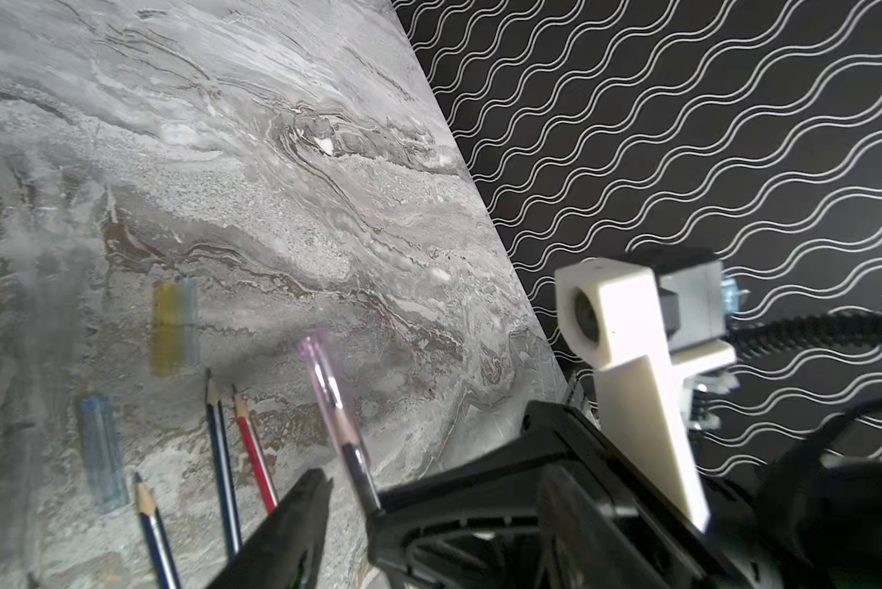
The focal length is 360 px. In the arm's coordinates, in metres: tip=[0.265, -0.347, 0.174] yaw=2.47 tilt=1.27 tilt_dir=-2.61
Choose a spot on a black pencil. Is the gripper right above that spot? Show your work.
Black pencil: at (215, 416)
Going straight down, the gripper lands at: (200, 528)
Error right in the picture ≈ -0.010 m (as if seen from straight overhead; perspective puts the point's pixel right of the landing spot)
Error up in the picture ≈ 0.048 m
Picture right, in the arm's axes = (cos(yaw), sin(yaw)) = (cos(2.47), sin(2.47)) = (-0.783, 0.622)
Picture up, in the arm's axes = (-sin(yaw), cos(yaw)) = (-0.622, -0.783)
Move = error right × picture right + error up × picture up = -0.010 × (-0.783, 0.622) + 0.048 × (-0.622, -0.783) = (-0.022, -0.044) m
New position = tip + move = (0.265, -0.347) + (-0.022, -0.044) = (0.243, -0.391) m
Length of the move = √((-0.022)² + (-0.044)²) = 0.049 m
Lined up (within 0.02 m)? 0.049 ≥ 0.02, so no
